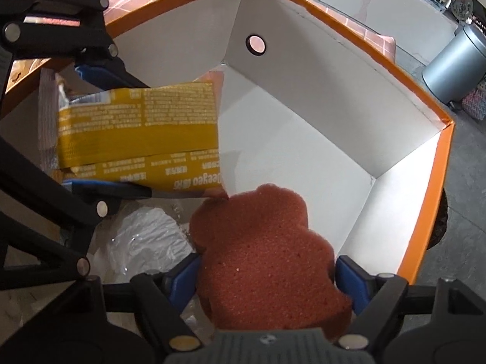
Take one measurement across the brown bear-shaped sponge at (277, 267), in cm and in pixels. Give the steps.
Real span ≈ 6.5 cm
Opposite edges: (197, 289), (333, 252)
Span in the image = √((333 − 197)² + (289 − 252)²) = 141 px
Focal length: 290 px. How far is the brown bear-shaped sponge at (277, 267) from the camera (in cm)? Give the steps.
Distance = focal length × real span / span in the image = 290 × 6.5 / 141 = 13.4 cm
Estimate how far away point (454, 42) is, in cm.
99.7
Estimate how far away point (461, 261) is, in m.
0.876
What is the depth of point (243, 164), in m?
0.242
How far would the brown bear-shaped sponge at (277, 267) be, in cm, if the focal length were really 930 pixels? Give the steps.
Distance = focal length × real span / span in the image = 930 × 6.5 / 141 = 42.9 cm
